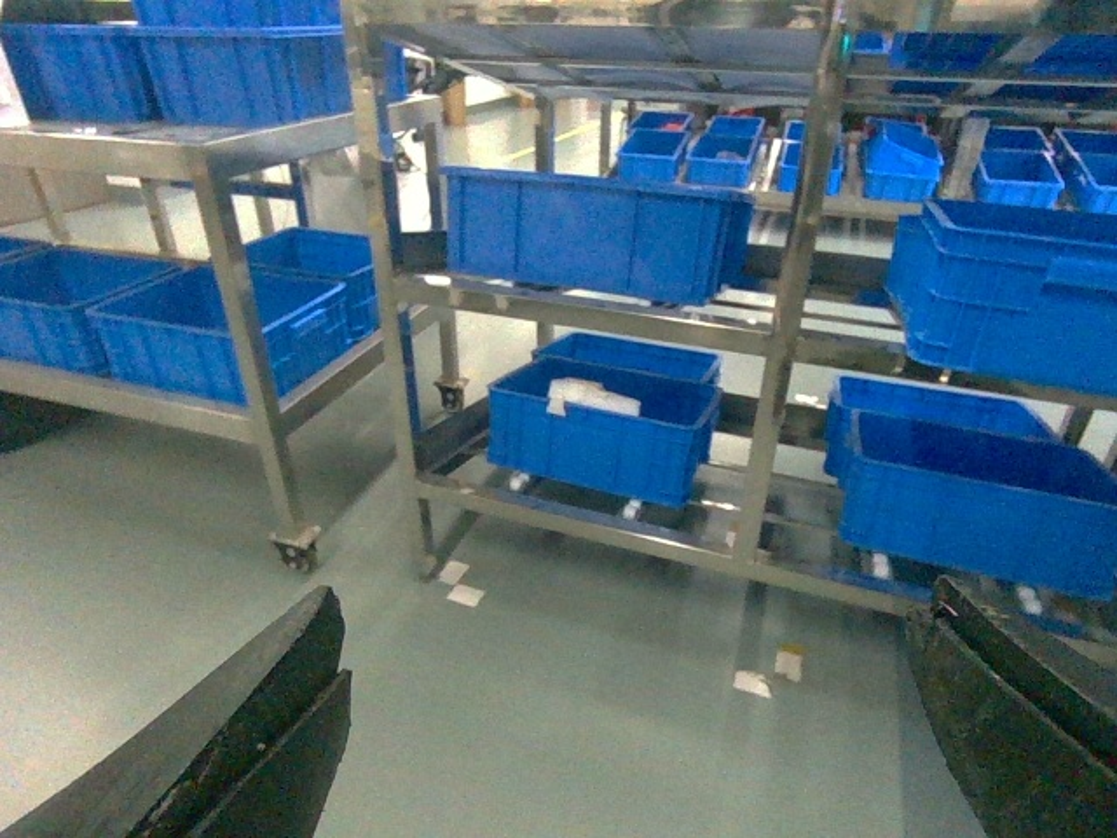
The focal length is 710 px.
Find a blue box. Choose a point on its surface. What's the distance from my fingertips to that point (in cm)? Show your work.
Where the fingertips would meet: at (637, 598), depth ≈ 10.0 cm
Blue box: at (646, 454), depth ≈ 131.8 cm
Forward = object depth - fingertip depth = 131.8 - 10.0 = 121.8 cm
Right of the fingertips ≈ 12.2 cm
Down from the fingertips ≈ 0.8 cm
Straight-line distance = √(forward² + right² + down²) = √(121.8² + 12.2² + 0.8²) = 122.4 cm
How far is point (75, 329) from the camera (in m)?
1.463
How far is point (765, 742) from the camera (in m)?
1.212
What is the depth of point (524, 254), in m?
1.145
